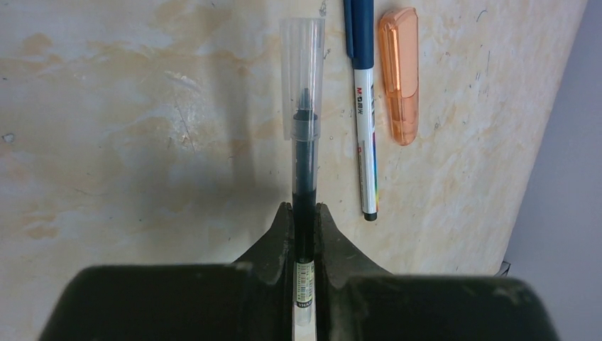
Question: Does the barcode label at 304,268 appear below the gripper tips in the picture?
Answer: yes

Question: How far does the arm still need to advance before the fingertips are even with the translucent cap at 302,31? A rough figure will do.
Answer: about 19mm

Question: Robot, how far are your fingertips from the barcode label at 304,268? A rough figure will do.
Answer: about 28mm

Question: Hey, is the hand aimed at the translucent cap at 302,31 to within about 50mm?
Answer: no

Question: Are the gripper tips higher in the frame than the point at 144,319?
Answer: yes

